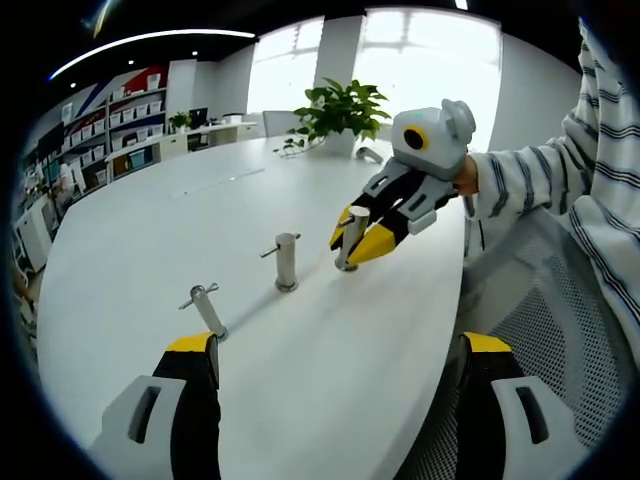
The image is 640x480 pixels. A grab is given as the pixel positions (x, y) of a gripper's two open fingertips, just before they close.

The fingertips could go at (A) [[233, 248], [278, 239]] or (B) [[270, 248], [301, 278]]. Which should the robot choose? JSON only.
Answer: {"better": "B", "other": "misses"}

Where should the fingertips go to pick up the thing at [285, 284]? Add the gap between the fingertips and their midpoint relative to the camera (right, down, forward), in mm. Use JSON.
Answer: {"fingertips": [[251, 268], [304, 261]], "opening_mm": 57, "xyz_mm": [-58, 21, 216]}

